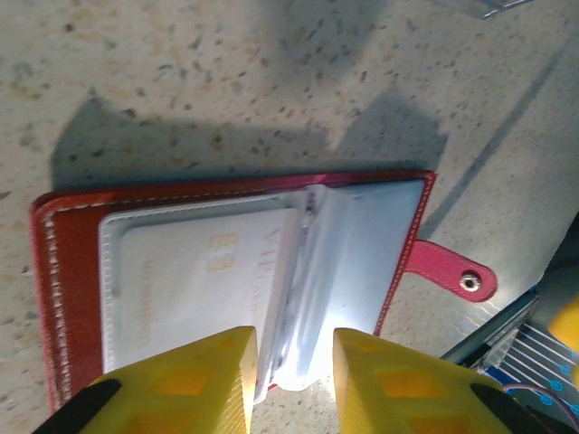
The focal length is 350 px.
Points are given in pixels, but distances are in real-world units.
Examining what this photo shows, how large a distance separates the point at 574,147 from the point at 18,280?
0.436 meters

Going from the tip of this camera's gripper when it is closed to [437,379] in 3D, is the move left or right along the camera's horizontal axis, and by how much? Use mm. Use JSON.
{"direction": "right", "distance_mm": 26}

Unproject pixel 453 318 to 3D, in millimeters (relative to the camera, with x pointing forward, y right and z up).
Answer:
(325, 152, -95)

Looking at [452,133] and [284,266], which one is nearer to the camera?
[284,266]

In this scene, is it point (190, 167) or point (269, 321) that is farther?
point (269, 321)

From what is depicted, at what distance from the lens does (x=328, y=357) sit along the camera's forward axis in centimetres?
16.6

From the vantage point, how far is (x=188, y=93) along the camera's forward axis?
83 millimetres

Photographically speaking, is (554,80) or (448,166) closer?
(448,166)

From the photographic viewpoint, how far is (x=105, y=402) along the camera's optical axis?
57mm

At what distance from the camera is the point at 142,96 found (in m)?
0.077

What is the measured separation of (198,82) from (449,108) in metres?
0.124

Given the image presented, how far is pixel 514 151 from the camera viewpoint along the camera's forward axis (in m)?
0.240

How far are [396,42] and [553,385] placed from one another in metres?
0.740

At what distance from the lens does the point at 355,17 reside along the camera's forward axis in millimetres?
105

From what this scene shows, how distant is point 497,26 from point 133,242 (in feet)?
0.581

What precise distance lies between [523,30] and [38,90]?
209 mm

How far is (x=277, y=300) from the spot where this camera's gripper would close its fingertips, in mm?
32

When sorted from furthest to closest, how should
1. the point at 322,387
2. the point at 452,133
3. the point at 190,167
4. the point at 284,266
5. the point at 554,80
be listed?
1. the point at 554,80
2. the point at 322,387
3. the point at 452,133
4. the point at 284,266
5. the point at 190,167

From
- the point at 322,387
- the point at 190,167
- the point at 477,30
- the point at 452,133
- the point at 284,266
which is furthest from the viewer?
the point at 322,387

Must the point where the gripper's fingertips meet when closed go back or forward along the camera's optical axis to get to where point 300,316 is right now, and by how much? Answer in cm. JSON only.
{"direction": "forward", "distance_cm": 4.5}

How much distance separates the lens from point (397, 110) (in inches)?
5.41

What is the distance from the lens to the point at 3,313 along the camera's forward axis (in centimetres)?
7.8

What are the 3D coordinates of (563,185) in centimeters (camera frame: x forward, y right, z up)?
(38.3, 30.1, 3.4)

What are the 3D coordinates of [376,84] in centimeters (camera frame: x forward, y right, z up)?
(12.3, 3.1, 4.6)

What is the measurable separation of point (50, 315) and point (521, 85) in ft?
0.805

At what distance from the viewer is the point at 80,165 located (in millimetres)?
75

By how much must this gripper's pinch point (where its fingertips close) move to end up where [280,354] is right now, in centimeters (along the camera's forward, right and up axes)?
(4.8, -0.5, -2.1)
